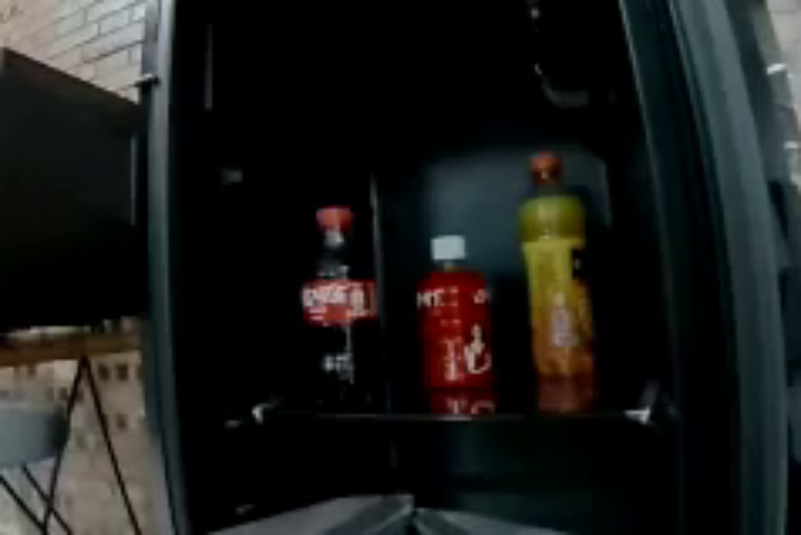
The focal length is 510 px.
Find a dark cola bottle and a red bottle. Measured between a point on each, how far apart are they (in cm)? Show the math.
Dark cola bottle: pixel (334, 307), depth ≈ 44.5 cm
Red bottle: pixel (452, 328), depth ≈ 45.4 cm
Gap across the image ≈ 10.7 cm
Depth gap = 45.4 - 44.5 = 0.9 cm
Distance = sqrt(gap across the image^2 + depth gap^2) = sqrt(10.7^2 + 0.9^2) = 10.7 cm
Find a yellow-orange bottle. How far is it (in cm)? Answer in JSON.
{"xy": [556, 287], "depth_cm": 46.1}
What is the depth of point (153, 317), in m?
0.34
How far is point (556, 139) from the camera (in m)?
0.55
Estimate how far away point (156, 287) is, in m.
0.34
